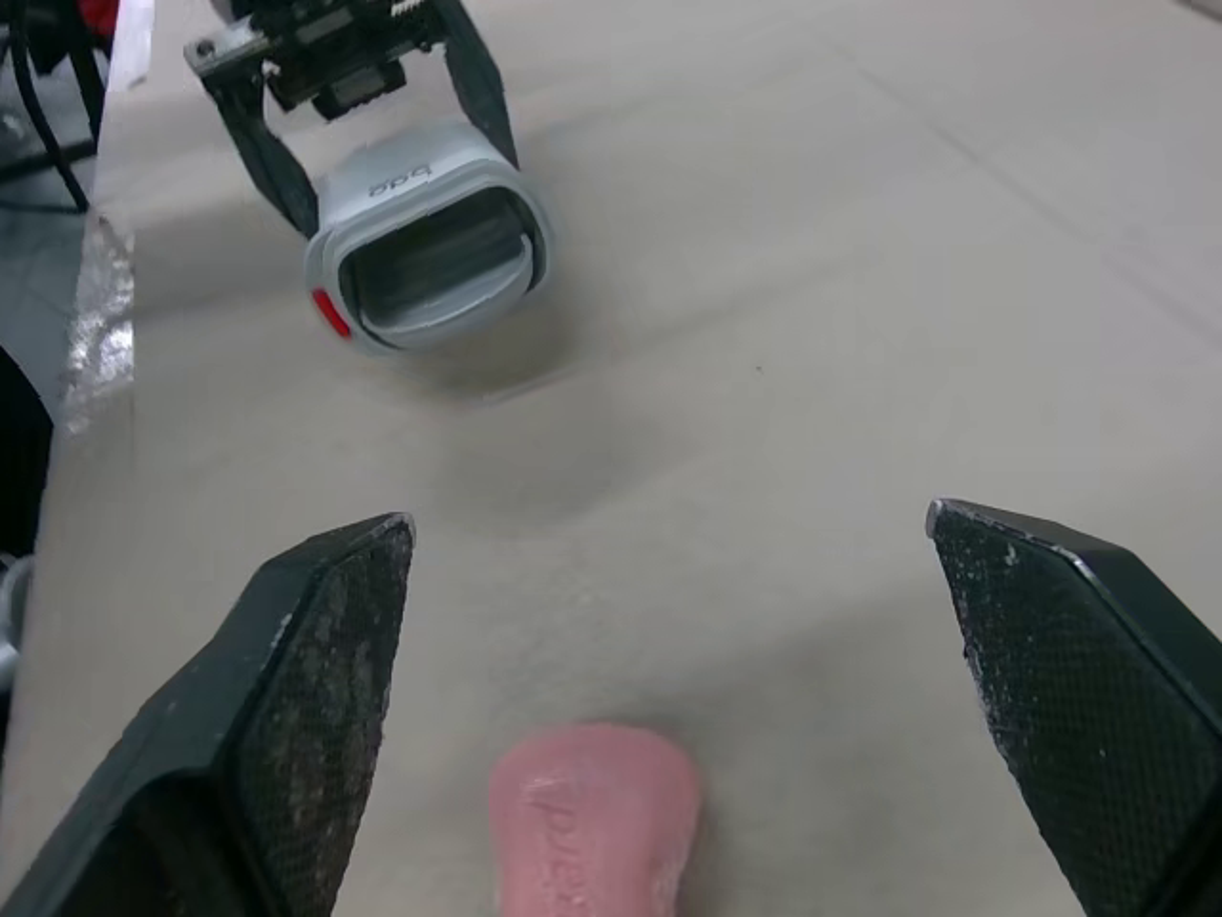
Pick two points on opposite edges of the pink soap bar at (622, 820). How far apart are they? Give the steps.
True size ≈ 4.2 cm
Opposite edges: (491, 820), (695, 820)
Size in pixels = 695 − 491 = 204 px
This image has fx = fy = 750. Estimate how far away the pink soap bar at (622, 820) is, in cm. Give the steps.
Distance = focal length × true size / size in pixels = 750 × 4.2 / 204 = 15.4 cm
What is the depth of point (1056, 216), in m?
0.291
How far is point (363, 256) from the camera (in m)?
0.233
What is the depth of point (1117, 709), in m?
0.064
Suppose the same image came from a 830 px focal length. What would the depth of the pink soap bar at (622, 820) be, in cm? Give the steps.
Distance = focal length × true size / size in pixels = 830 × 4.2 / 204 = 17.1 cm
